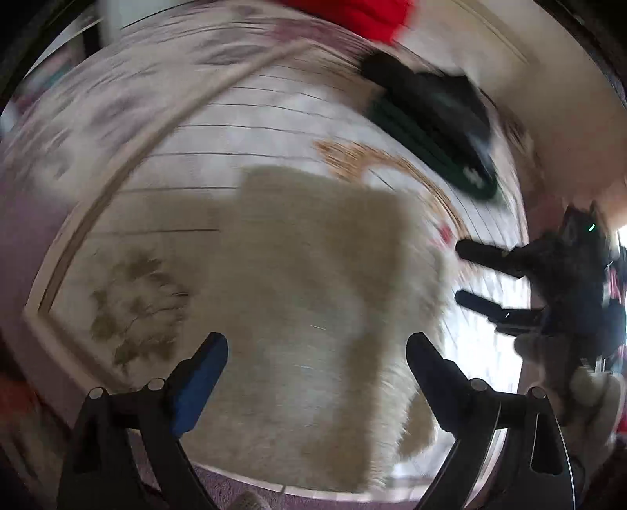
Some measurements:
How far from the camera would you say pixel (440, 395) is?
The camera is separated from pixel (440, 395) by 7.2 cm.
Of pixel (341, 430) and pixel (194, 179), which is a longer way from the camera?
Given pixel (341, 430) and pixel (194, 179), the farther one from the lens is pixel (194, 179).
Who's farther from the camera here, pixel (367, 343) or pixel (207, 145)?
Of pixel (367, 343) and pixel (207, 145), the one with the larger depth is pixel (207, 145).
